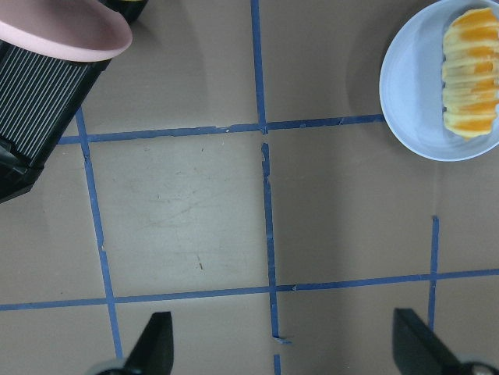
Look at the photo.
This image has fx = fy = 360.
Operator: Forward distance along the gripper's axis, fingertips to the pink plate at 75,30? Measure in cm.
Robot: 21.9
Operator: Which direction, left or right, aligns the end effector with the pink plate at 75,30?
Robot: left
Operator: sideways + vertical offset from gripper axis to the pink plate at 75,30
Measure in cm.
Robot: 18.9 left; 19.0 up
